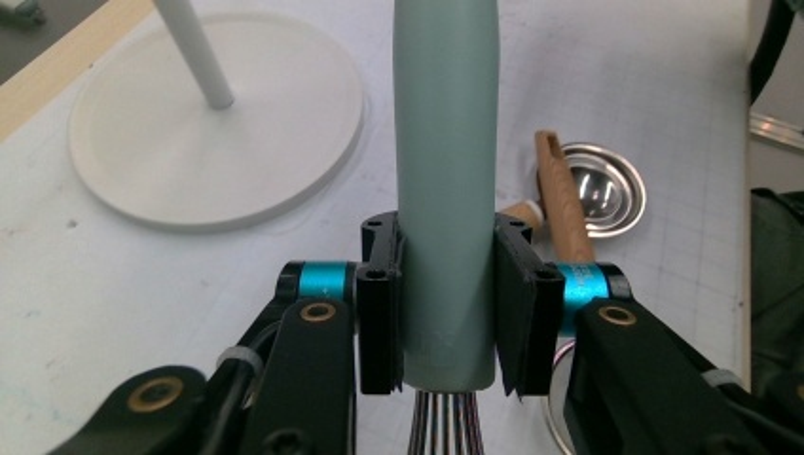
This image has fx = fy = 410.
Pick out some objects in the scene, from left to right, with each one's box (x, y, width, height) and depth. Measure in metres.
white round stand: [70, 15, 294, 216]; 0.283 m
wooden handled utensil: [502, 131, 93, 133]; 0.250 m

